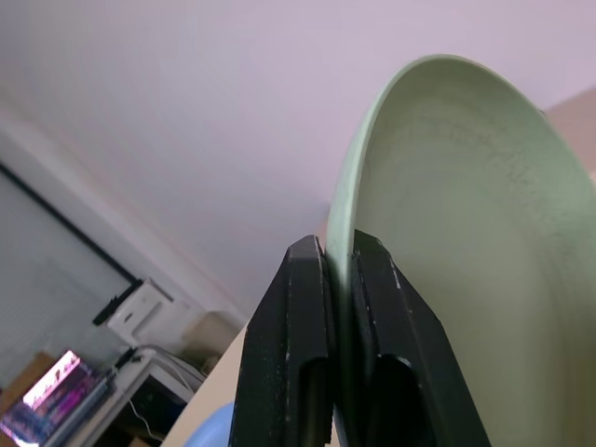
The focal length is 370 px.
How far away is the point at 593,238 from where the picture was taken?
0.18 metres

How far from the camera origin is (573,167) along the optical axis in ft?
0.60

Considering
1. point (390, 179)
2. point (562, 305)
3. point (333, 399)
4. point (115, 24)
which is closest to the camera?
point (333, 399)

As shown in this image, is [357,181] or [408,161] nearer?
[357,181]

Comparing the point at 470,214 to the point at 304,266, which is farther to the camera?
the point at 470,214

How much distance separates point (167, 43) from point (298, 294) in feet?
2.97

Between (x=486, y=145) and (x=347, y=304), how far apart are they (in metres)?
0.14

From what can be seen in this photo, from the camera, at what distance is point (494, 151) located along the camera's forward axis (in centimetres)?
17.6

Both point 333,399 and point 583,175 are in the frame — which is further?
point 583,175

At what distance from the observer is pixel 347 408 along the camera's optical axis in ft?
0.22

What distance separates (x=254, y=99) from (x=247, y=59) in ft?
0.28

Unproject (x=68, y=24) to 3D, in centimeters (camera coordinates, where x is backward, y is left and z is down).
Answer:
(-91.4, 56.5, -50.0)

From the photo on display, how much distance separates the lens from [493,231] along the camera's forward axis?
6.84 inches

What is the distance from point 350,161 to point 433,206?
2.92 inches

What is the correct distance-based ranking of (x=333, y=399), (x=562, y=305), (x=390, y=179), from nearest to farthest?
1. (x=333, y=399)
2. (x=390, y=179)
3. (x=562, y=305)

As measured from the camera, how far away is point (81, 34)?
0.92 metres

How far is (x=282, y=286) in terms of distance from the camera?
72 millimetres

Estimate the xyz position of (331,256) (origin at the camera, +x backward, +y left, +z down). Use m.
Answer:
(-0.079, -0.008, 0.007)

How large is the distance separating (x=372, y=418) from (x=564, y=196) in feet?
0.60

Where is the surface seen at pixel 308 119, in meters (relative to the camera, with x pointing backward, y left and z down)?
(-0.788, -0.034, -0.222)

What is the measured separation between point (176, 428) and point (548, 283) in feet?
2.10

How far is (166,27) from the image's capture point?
0.80 m

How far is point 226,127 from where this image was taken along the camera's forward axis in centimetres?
90.5
